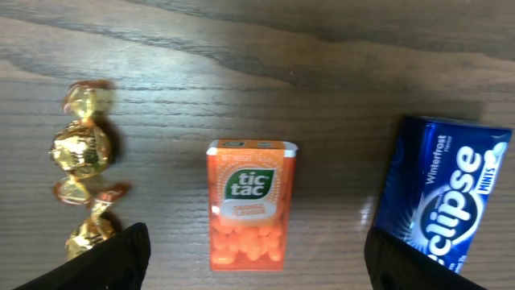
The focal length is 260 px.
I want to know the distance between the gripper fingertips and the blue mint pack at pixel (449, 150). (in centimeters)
8.9 centimeters away.
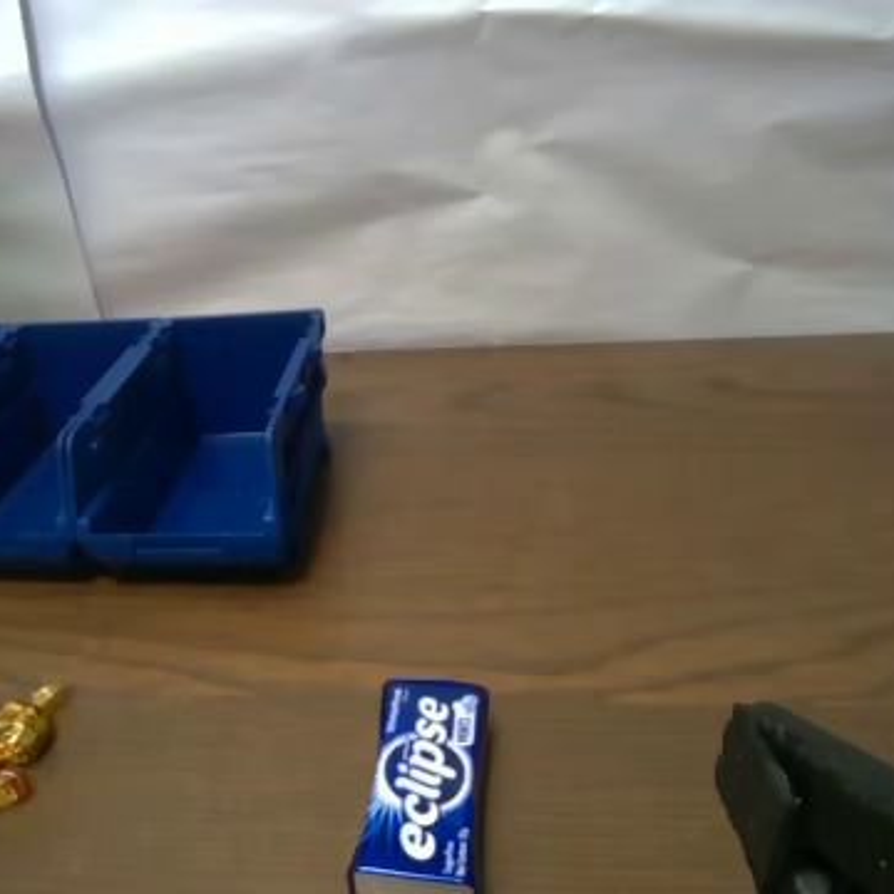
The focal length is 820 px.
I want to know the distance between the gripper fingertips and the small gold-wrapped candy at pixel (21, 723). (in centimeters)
26.1 centimeters away.
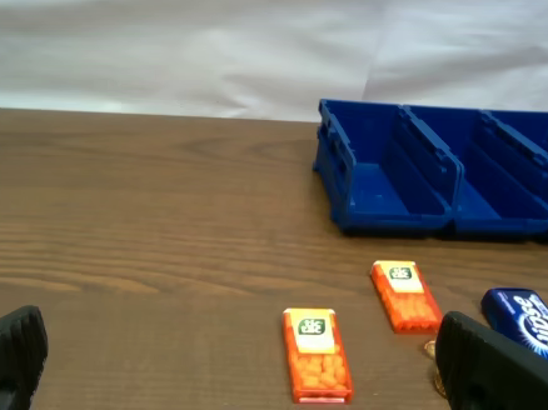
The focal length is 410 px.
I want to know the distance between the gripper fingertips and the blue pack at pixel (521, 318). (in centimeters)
28.6 centimeters away.
